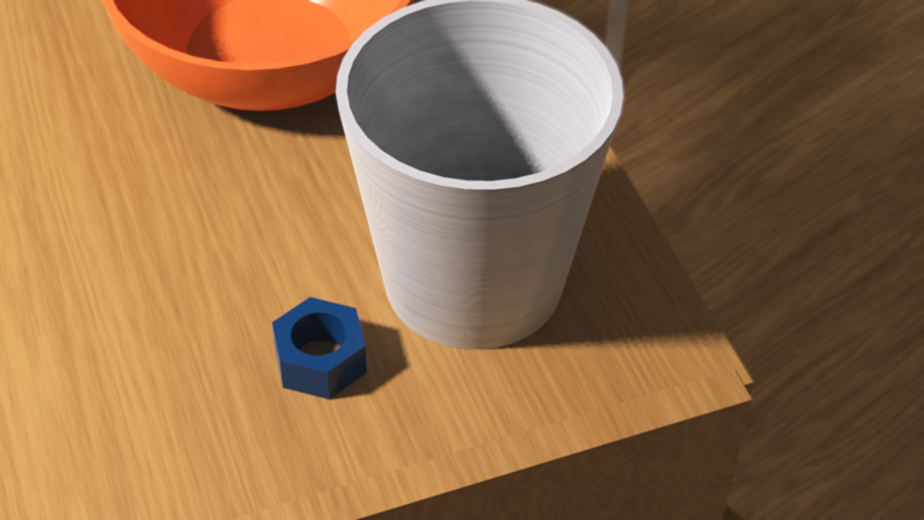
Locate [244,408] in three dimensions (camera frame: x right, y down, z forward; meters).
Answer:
(-0.065, 0.044, 0.486)

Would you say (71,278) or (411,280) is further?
(71,278)

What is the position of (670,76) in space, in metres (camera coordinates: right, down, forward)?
(0.352, -0.309, 2.765)

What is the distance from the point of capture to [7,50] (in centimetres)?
59.0

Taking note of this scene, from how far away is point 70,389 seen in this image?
0.490 meters

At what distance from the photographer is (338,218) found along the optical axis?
1.765ft

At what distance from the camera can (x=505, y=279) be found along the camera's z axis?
47.1 cm

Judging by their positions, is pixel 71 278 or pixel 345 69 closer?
pixel 345 69

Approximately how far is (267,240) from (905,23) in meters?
2.514

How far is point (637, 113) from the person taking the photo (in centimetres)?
270.5

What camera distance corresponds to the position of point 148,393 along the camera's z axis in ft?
1.606

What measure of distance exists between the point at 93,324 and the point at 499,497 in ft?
0.449

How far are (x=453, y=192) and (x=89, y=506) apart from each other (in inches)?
5.44

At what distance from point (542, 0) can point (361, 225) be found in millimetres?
2405

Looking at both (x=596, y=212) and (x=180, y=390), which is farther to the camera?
(x=596, y=212)

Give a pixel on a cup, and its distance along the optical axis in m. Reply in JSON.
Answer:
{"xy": [477, 126], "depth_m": 0.512}

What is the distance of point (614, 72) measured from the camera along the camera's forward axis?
0.463m

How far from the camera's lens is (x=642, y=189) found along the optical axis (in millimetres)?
2589
